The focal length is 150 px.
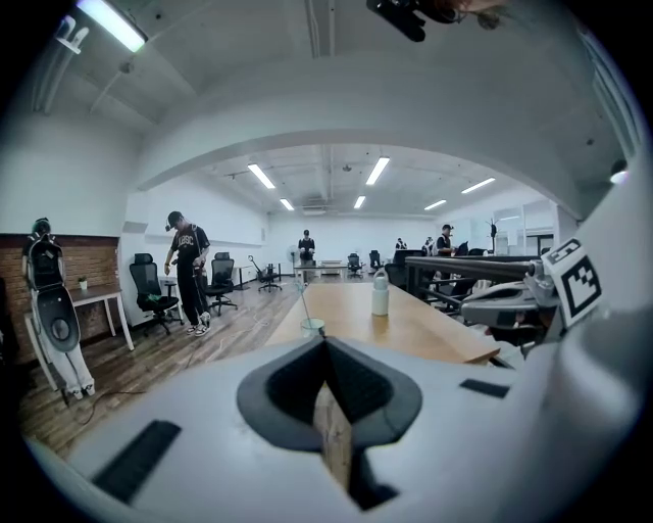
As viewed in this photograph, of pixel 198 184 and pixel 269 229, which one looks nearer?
pixel 198 184

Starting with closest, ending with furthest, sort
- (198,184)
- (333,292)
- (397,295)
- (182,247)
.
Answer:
(397,295) < (333,292) < (182,247) < (198,184)

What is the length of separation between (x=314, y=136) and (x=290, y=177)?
3.431m

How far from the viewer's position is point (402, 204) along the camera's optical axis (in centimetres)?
547.7

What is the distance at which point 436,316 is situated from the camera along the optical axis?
62.9 centimetres

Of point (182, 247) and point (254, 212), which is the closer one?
point (182, 247)

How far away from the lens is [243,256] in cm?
462.4

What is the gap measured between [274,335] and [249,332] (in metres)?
1.720

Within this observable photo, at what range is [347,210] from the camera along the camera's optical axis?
18.760 ft

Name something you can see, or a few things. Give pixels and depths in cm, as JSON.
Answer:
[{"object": "cup", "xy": [311, 325], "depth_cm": 45.4}]

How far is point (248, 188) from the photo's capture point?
4218 millimetres

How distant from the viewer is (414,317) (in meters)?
0.654

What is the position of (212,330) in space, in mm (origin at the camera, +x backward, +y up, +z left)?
(-1783, -989, 1581)

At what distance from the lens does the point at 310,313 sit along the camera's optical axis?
0.765 meters

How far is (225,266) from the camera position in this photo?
273.9 centimetres

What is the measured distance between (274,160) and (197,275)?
306.0cm

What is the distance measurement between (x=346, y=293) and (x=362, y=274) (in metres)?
4.894

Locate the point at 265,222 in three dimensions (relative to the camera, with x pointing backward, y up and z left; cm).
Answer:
(-583.7, 153.6, 235.7)
